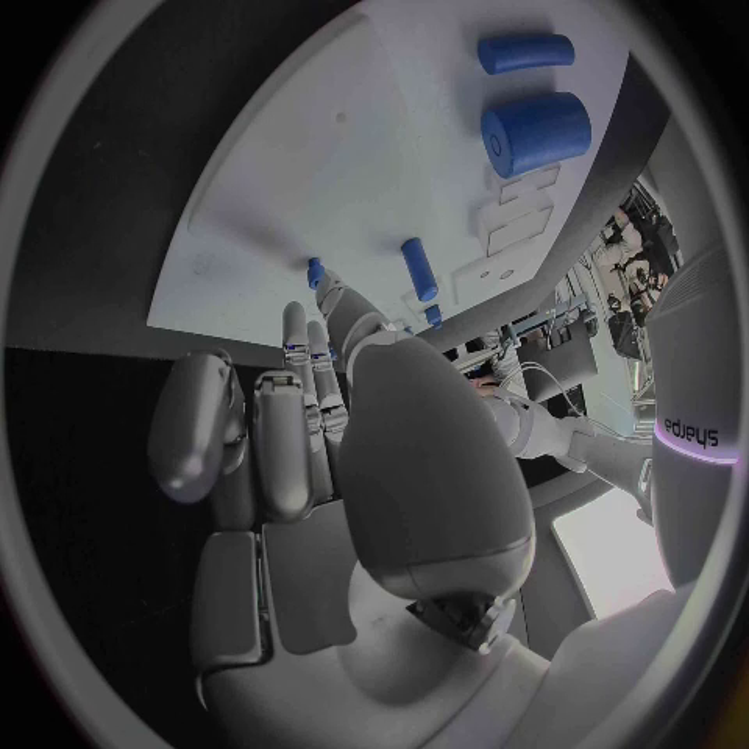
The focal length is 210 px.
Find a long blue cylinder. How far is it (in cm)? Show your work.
Location: (422, 276)
Endpoints: (409, 239), (430, 300)
Size in pixels = sqrt((430 - 409)^2 + (300 - 239)^2) = 65 px
True size: about 4.2 cm
Depth = focal length * true size / size in pixels = 210 * 4.2 / 65 = 13.6 cm
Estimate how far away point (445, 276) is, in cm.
22.8
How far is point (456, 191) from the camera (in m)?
0.12
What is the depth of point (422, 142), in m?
0.09
